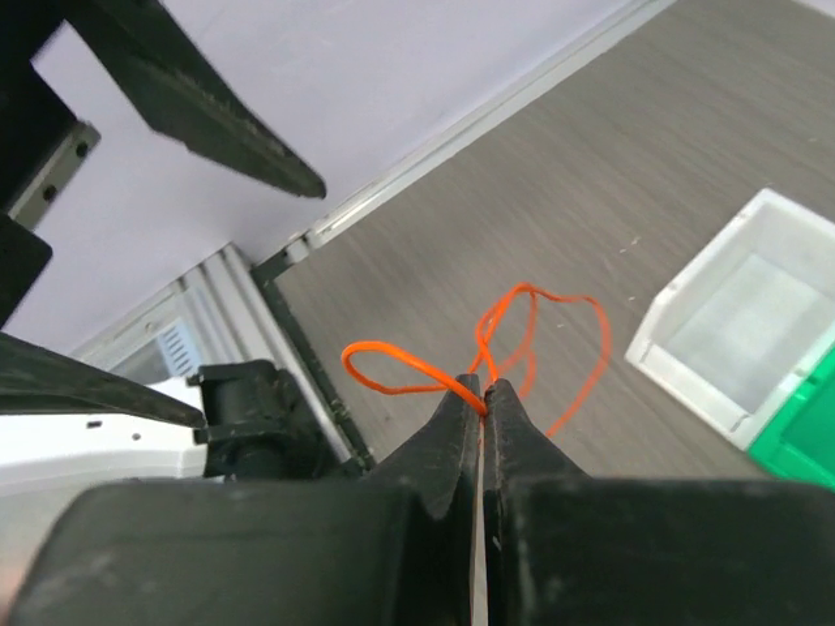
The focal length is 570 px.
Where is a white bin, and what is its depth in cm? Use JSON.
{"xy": [757, 307], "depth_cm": 50.8}
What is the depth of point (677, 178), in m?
0.595
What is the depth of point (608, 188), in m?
0.609
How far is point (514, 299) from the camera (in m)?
0.574
